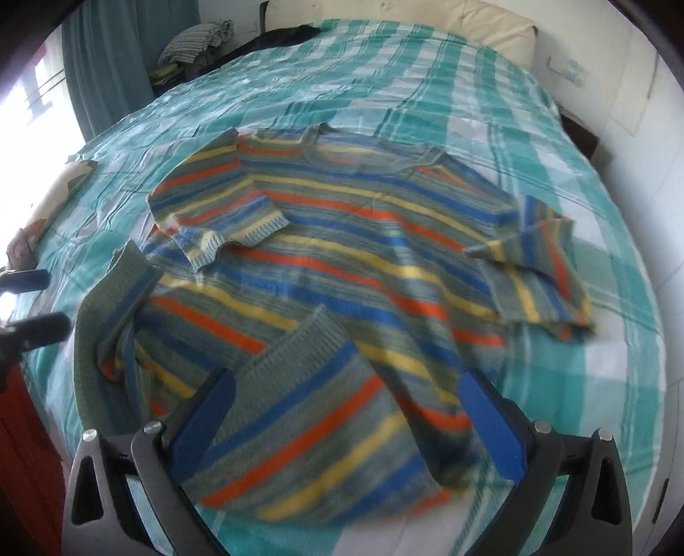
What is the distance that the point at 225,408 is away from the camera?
0.093 metres

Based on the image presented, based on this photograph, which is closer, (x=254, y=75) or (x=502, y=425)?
(x=502, y=425)

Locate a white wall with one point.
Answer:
(632,170)

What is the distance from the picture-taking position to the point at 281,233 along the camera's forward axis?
22.8 cm

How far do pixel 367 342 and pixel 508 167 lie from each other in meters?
0.330

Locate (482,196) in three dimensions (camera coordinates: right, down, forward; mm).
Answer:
(149, -104, 242)

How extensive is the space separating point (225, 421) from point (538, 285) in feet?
0.831

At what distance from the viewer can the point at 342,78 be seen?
0.580 meters

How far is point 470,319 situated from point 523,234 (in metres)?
0.082

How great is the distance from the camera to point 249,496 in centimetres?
11.1

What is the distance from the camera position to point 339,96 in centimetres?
43.3

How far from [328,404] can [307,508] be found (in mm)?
66

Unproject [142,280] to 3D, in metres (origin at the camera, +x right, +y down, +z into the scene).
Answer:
(-0.161, -0.009, 0.165)

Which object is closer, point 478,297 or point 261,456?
point 261,456

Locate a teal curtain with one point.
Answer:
[107, 64]

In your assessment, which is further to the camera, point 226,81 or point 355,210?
point 226,81

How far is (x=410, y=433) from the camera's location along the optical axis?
12.7 centimetres

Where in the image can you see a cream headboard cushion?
(409, 11)

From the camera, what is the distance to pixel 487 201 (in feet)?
0.779

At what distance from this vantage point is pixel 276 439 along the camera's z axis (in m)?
0.130
